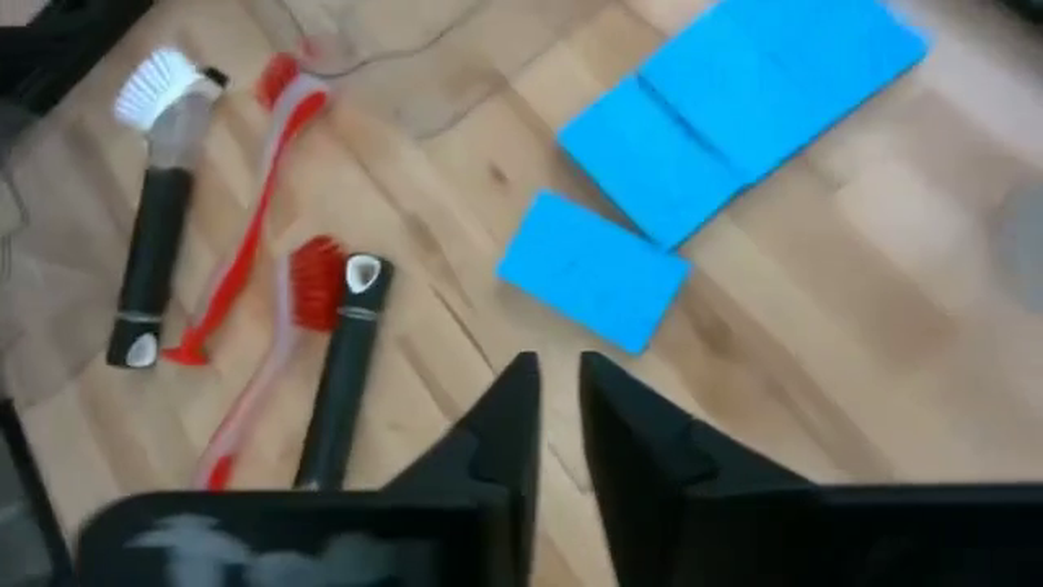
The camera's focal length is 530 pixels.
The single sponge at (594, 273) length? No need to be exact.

Somewhere around 4 inches.

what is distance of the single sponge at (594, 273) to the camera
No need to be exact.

Roughly 13 inches.

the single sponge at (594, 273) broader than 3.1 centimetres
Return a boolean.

true

